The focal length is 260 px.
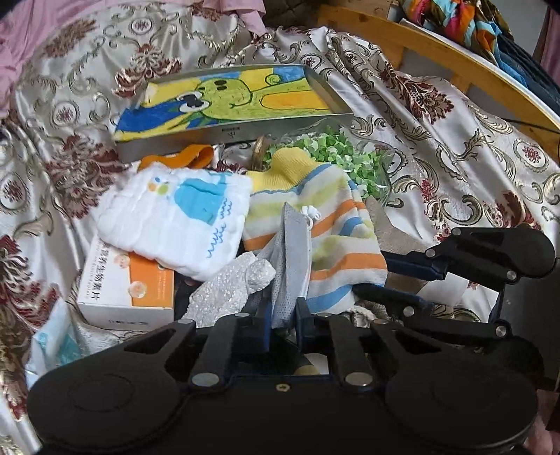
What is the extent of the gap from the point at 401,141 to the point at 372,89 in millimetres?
135

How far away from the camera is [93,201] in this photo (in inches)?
9.78

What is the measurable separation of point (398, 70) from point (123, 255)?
0.695 m

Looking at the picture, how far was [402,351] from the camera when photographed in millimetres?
68

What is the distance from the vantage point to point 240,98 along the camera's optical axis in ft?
1.376

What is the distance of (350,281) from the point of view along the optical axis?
0.556ft

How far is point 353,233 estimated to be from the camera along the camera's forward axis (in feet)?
0.632

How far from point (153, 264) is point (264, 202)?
0.106 meters

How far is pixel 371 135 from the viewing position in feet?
1.241

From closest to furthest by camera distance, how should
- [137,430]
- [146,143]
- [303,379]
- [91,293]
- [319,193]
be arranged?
[137,430] → [303,379] → [91,293] → [319,193] → [146,143]

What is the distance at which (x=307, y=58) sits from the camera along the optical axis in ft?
1.583

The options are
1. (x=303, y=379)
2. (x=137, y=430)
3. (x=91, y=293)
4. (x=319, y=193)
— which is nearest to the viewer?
(x=137, y=430)

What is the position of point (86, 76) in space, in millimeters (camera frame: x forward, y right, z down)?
(325, -386, -325)

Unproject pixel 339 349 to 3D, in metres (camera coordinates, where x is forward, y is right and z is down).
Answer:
(0.074, 0.017, 0.033)

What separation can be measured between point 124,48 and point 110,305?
55.0cm

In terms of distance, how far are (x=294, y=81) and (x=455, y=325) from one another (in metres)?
0.516

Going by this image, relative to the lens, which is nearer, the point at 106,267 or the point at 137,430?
the point at 137,430

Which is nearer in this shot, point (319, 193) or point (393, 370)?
point (393, 370)

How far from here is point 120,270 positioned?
0.167 m

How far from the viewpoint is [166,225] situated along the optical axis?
0.604 ft

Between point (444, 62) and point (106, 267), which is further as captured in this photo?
point (444, 62)

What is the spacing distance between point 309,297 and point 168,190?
14.0 cm

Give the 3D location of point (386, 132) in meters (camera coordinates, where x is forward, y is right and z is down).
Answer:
(0.364, 0.163, -0.173)
